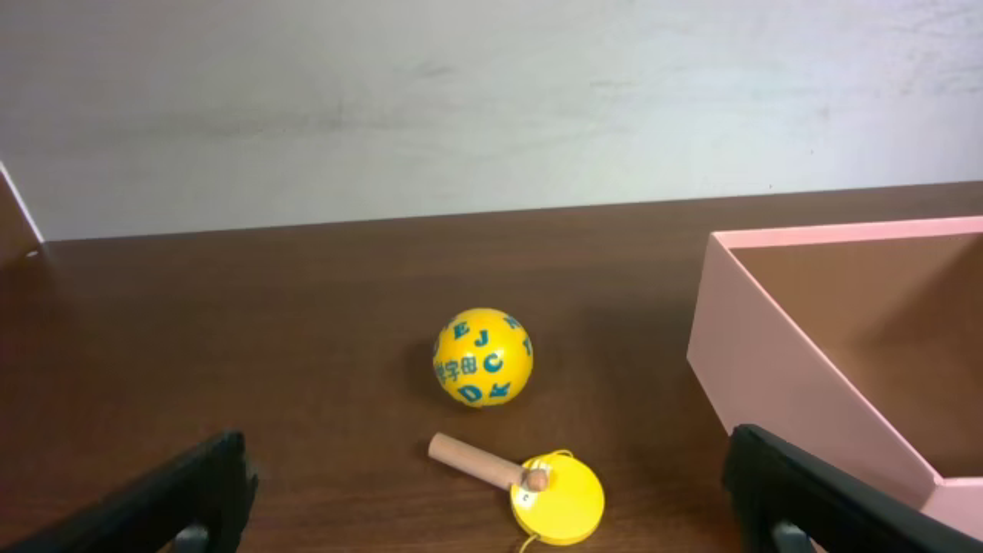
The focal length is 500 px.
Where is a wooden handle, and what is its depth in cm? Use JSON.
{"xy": [452, 452], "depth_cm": 28.7}
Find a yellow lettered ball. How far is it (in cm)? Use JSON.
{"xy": [483, 347], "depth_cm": 32.1}
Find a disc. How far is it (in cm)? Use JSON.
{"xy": [558, 513], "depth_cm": 25.6}
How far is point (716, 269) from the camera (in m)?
0.31
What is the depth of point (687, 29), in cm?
52.8
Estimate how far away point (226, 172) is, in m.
0.58
